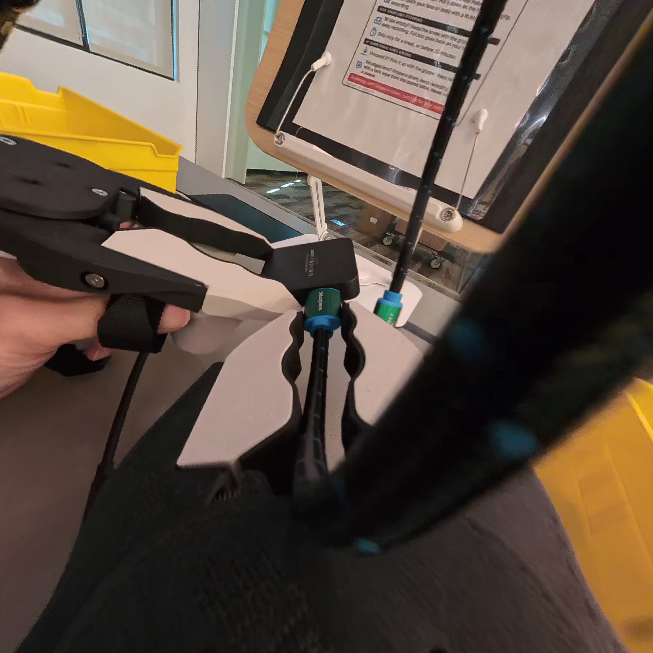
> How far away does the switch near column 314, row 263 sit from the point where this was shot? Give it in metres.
It's about 0.170m away.
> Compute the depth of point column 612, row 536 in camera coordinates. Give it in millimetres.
The camera is 130mm from point column 612, row 536.
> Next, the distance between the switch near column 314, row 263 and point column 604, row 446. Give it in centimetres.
I'd say 20.2cm.
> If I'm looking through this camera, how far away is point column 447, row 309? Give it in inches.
17.1in.
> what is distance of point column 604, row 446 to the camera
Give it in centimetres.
The depth is 16.0cm.
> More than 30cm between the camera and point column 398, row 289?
no
